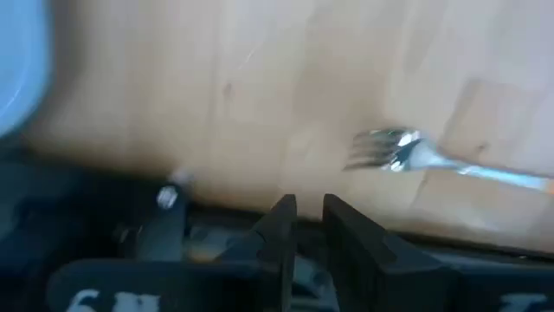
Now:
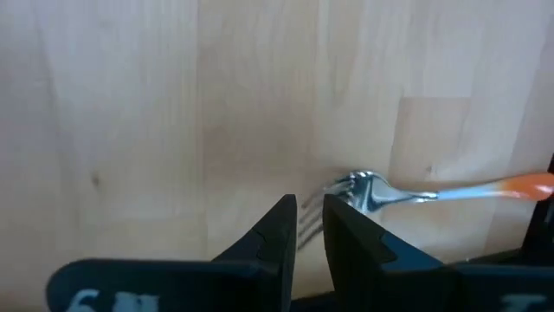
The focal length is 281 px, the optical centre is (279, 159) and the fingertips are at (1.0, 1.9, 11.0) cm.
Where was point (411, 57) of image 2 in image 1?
[486, 47]
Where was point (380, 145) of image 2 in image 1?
[438, 114]
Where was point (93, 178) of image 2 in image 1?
[226, 88]
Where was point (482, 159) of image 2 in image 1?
[540, 152]
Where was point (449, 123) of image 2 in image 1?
[511, 111]
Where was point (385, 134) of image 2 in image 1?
[445, 106]
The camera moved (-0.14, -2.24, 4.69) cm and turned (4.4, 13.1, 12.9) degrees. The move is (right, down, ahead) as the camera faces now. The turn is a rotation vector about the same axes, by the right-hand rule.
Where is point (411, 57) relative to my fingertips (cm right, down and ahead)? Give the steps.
Match in image 1: (486, 47)
Lens distortion: small
With the camera's turn undone = (486, 47) rotated by (-4.4, -13.1, -12.9) degrees = (374, 52)
Shift in x = 374 - 411 = -37 px
Pixels from centre = 374 - 279 = 95 px
Depth = (focal length * move right - pixels from centre * move ahead) / shift = (281 * (-0.14) - 95 * 4.69) / (-37) = (-39.34 - 445.55) / (-37) = -484.89 / (-37) = 13.1 cm
Right of the camera = (x - centre x) * depth / focal length = (411 - 279) * 13.1 / 281 = 6.2 cm
Down from the camera = (y - centre y) * depth / focal length = (57 - 159) * 13.1 / 281 = -4.8 cm
Offset = (right, down, depth) - fingertips = (6.2, -4.8, 13.1) - (1.0, 1.9, 11.0) = (5.2, -6.7, 2.1) cm
Between the fingers? no
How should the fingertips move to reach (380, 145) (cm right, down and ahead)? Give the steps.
Match in image 1: (438, 114)
Lens distortion: small
With the camera's turn undone = (438, 114) rotated by (-4.4, -13.1, -12.9) degrees = (351, 115)
Shift in y = 115 - 145 = -30 px
Pixels from centre = 115 - 159 = -44 px
Depth = (focal length * move down - pixels from centre * move ahead) / shift = (281 * (-2.24) - (-44) * 4.69) / (-30) = (-629.44 - (-206.36)) / (-30) = -423.08 / (-30) = 14.1 cm
Right of the camera = (x - centre x) * depth / focal length = (380 - 279) * 14.1 / 281 = 5.1 cm
Down from the camera = (y - centre y) * depth / focal length = (145 - 159) * 14.1 / 281 = -0.7 cm
Offset = (right, down, depth) - fingertips = (5.1, -0.7, 14.1) - (1.0, 1.9, 11.0) = (4.1, -2.6, 3.1) cm
Between the fingers? no
